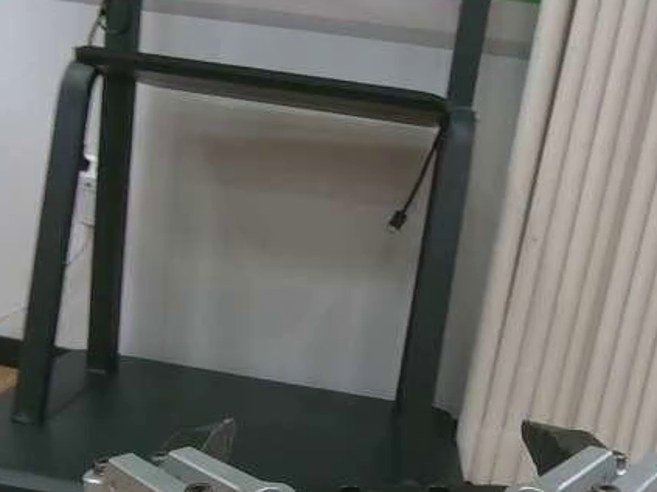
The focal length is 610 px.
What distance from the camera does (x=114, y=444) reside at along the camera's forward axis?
2.660ft

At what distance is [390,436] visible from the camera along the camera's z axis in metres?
0.935

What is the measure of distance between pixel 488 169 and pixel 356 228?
246mm

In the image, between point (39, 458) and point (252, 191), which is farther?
point (252, 191)

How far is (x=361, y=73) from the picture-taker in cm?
104.0

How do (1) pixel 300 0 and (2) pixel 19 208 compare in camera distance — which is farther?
(2) pixel 19 208

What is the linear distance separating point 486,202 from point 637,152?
25.1 cm

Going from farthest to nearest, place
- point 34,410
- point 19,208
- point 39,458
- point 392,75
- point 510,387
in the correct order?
point 19,208 > point 392,75 > point 510,387 > point 34,410 > point 39,458

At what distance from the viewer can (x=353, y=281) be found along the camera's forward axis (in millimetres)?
1092

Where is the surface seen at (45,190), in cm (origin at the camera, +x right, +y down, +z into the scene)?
(-38.2, -7.5, 84.3)

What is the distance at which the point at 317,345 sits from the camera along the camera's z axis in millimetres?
1117

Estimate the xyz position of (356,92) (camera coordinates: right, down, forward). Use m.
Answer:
(0.034, -0.185, 0.755)

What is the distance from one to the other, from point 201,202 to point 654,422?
0.834 metres

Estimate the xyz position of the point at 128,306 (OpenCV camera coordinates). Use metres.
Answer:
(-0.380, 0.116, 1.166)

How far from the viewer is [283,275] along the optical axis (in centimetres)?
111.0

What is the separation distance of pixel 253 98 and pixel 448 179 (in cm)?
35.6

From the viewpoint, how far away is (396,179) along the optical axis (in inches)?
41.64

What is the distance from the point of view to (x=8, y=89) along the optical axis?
114.4cm

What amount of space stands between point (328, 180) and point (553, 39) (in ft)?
1.376

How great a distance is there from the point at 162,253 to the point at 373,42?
53.0cm

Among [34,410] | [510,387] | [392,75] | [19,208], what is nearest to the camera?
[34,410]

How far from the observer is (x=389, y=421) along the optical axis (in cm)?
99.3

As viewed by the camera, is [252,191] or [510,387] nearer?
[510,387]
